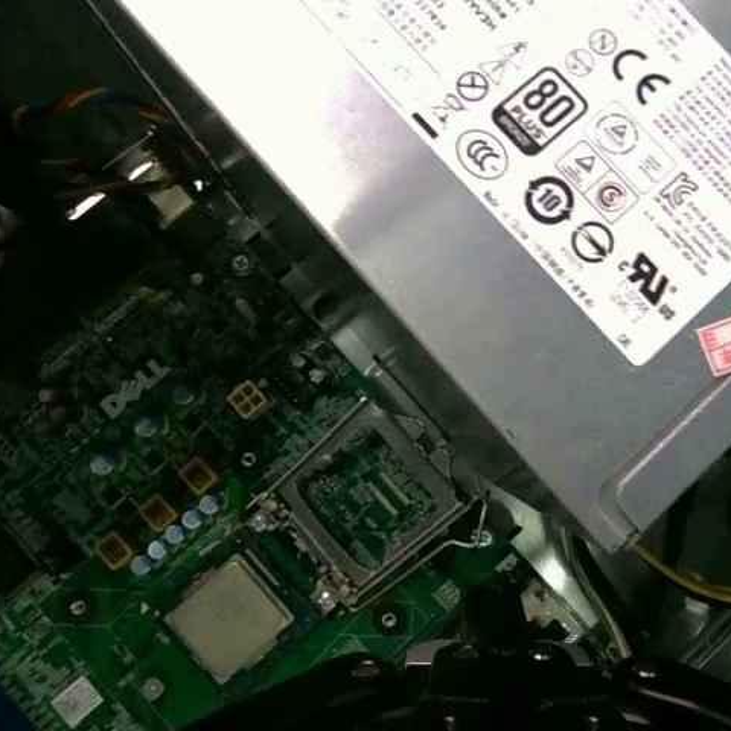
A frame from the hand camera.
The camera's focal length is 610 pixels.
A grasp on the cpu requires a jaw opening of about 0.034 metres.
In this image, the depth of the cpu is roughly 0.203 metres.
